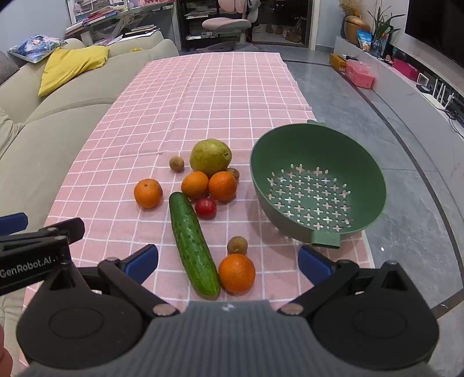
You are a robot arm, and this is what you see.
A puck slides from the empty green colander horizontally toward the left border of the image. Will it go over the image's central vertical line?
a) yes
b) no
a)

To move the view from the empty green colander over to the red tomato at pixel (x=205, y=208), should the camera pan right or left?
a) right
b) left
b)

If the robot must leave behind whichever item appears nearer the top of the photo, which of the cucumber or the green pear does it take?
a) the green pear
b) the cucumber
b)

